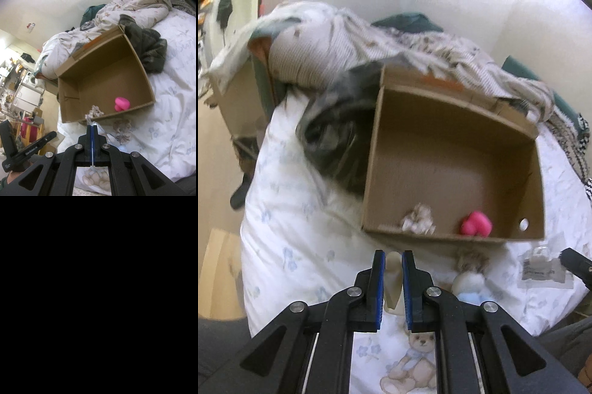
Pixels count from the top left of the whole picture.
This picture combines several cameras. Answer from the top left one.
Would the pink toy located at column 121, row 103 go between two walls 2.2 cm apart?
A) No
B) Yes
A)
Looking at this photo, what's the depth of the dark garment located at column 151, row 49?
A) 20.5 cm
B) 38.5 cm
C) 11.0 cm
A)
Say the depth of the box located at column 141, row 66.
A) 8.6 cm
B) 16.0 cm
B)
